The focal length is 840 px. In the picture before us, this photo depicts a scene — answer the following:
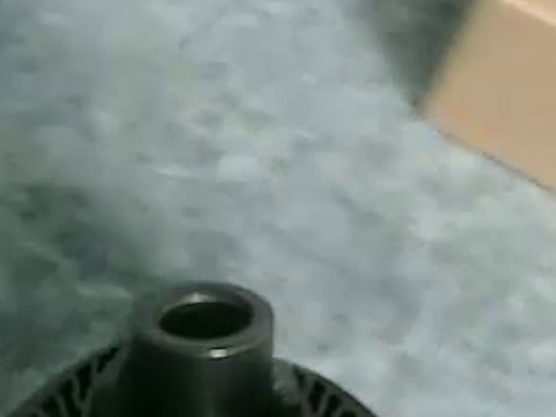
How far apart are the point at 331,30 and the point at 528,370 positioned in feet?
0.311

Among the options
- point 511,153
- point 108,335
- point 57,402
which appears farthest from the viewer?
point 511,153

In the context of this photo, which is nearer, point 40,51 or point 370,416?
point 370,416

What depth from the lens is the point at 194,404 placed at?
108 millimetres

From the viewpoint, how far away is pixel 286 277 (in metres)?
0.186

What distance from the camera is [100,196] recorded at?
0.188m

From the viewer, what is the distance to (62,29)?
0.670ft

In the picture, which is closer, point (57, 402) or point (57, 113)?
point (57, 402)

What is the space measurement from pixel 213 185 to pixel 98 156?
27 millimetres

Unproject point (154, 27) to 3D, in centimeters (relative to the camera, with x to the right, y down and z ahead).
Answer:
(-3.0, -4.5, 20.8)

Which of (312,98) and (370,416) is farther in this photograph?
(312,98)

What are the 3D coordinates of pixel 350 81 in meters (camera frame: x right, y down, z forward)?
(0.018, -0.031, 0.210)

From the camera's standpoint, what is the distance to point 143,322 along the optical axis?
4.39 inches

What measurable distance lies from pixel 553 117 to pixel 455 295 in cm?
4.4

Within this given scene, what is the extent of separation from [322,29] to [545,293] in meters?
0.084

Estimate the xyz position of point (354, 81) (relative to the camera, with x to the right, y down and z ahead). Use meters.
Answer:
(0.019, -0.031, 0.210)

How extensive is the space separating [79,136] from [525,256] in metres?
0.106

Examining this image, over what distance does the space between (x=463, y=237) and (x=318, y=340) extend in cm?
4.3

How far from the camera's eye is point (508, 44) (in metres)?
0.172

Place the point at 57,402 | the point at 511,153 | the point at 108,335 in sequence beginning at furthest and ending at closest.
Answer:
1. the point at 511,153
2. the point at 108,335
3. the point at 57,402

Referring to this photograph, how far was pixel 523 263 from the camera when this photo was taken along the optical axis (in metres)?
0.196

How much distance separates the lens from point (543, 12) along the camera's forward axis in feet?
0.534

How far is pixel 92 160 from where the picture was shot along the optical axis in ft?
0.627
